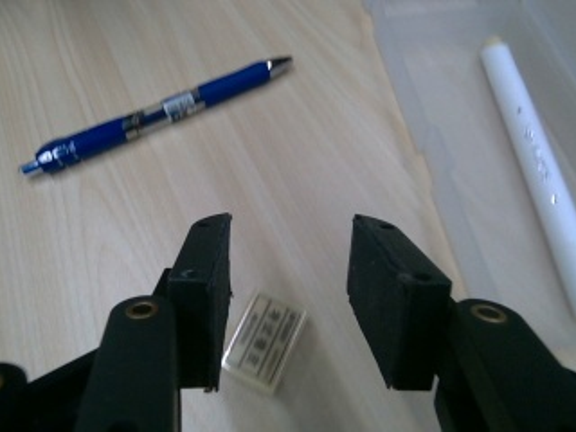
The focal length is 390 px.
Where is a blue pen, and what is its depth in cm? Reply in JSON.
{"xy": [153, 108], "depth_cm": 19.7}
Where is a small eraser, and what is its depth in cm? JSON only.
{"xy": [263, 342], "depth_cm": 14.1}
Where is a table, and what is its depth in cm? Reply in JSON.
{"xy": [33, 251], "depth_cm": 17.6}
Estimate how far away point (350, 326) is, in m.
0.154
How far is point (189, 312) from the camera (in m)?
0.073
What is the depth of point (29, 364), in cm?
15.4
